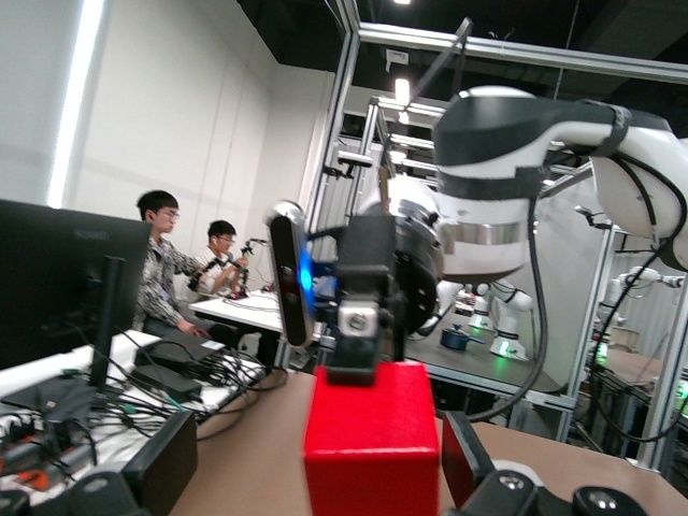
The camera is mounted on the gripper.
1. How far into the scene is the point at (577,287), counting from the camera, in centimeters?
About 212.7 cm
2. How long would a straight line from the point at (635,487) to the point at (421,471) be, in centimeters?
About 128.3 cm
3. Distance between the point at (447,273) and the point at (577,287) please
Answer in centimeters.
About 201.6 cm
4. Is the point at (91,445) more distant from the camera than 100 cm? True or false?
False
